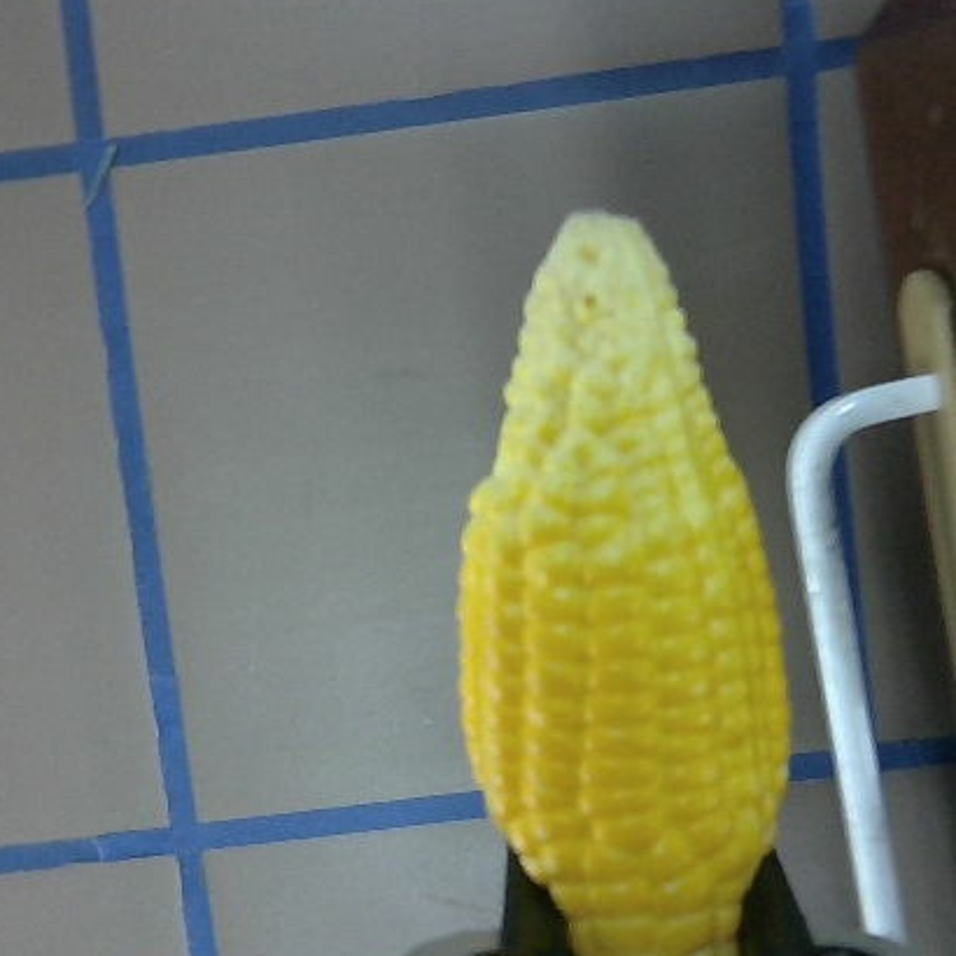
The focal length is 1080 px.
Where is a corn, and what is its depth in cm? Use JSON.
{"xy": [626, 705], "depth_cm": 12.7}
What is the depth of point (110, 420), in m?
0.38
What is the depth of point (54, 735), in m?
0.39
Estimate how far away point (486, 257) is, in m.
0.37
